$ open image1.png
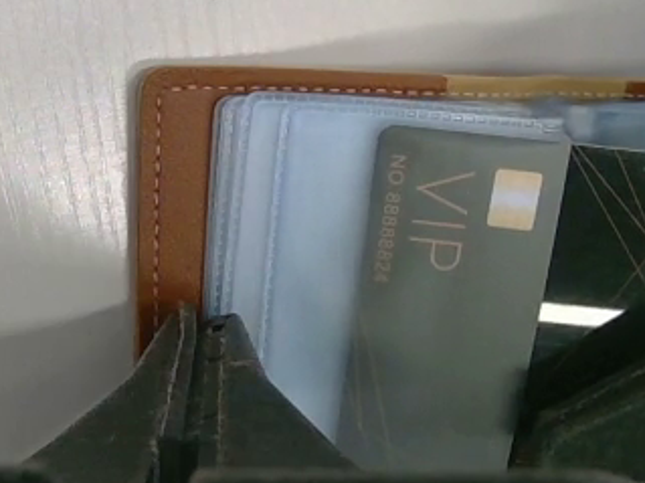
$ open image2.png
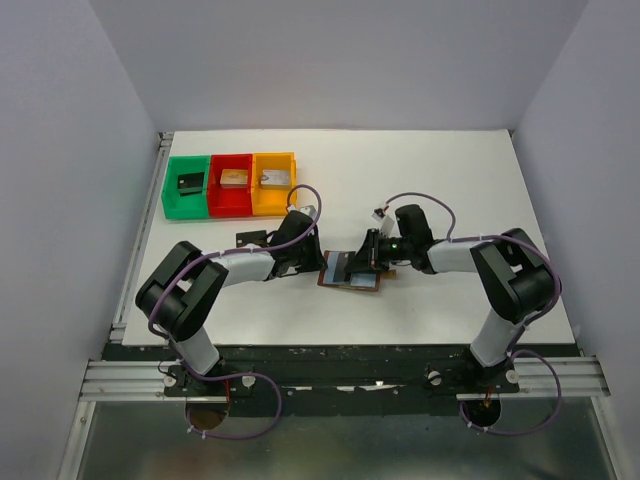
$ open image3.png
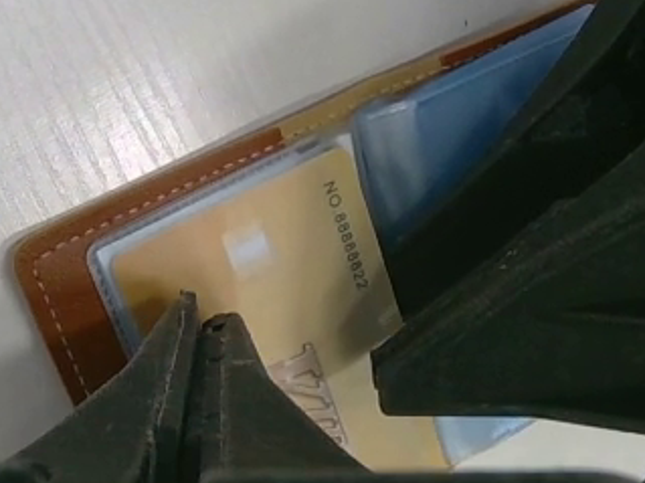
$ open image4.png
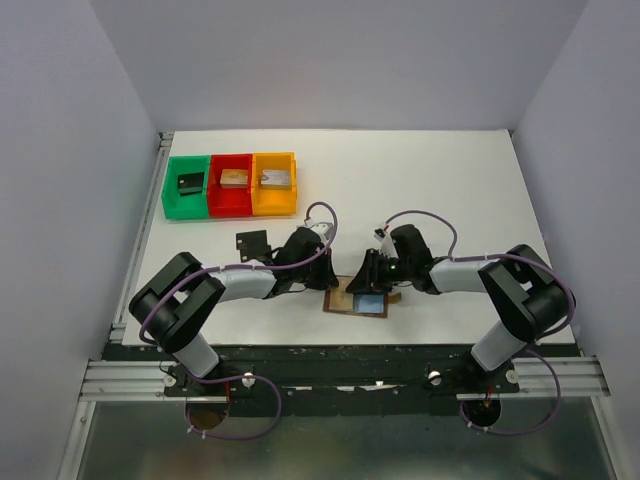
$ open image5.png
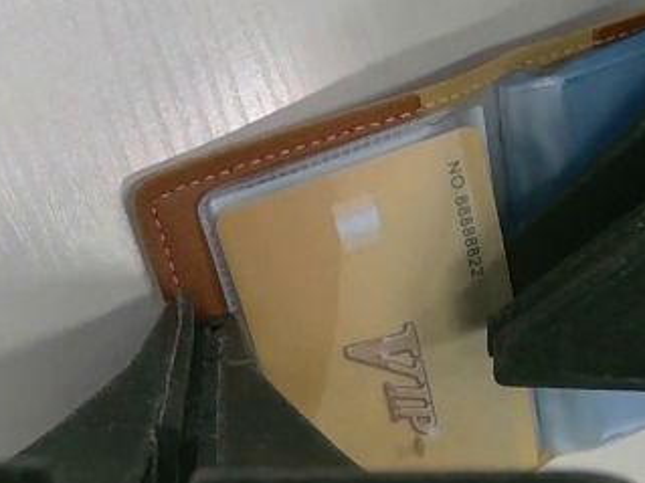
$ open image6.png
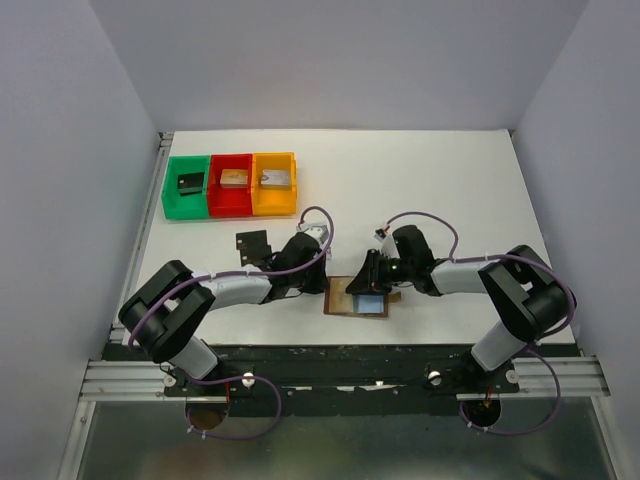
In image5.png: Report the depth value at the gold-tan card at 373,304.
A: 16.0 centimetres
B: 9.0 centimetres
A
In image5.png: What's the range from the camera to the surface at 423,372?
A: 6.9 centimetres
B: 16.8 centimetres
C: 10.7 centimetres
B
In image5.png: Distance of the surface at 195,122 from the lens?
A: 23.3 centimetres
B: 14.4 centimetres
B
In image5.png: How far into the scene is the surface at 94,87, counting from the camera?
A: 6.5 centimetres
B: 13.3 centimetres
B
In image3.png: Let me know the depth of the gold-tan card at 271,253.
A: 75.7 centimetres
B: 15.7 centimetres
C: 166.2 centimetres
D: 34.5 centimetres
B
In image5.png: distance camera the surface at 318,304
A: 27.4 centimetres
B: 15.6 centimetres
B
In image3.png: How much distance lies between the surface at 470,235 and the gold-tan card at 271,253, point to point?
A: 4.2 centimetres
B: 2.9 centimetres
A
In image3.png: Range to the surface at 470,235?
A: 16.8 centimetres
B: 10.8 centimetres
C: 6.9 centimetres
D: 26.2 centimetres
A
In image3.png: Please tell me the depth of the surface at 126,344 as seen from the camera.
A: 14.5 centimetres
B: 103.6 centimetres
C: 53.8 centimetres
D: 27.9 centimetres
A
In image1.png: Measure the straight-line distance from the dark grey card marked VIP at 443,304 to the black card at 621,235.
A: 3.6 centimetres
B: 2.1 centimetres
A
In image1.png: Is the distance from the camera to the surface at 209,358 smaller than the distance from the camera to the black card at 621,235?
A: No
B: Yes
B
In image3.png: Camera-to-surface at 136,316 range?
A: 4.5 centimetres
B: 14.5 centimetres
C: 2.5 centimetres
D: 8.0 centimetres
B
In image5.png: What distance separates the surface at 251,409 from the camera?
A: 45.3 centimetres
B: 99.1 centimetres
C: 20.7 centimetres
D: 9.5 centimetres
D
